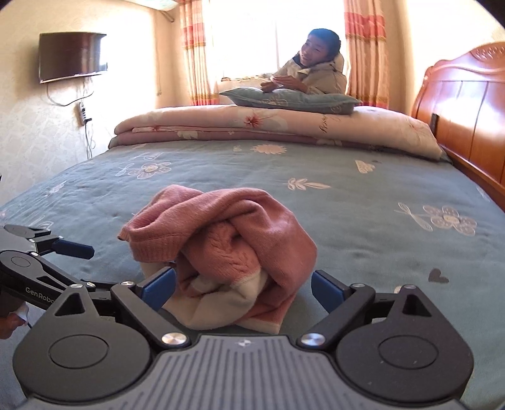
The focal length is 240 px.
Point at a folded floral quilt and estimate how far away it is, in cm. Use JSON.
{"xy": [268, 126], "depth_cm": 102.8}
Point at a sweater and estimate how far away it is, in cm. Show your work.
Position in the image: (227, 243)
Edges: (212, 328), (220, 189)
Apparent size = sqrt((220 - 212)**2 + (328 - 189)**2) = 139 px
Real size ~ 14.5 cm
Depth = focal length * real size / apparent size = 240 * 14.5 / 139 = 25.0 cm
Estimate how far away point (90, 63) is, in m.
1.332
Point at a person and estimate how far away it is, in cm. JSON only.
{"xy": [312, 73], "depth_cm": 103.3}
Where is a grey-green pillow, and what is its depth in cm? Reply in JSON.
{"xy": [290, 99], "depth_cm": 100.7}
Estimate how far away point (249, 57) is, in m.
2.319
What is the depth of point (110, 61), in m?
1.599
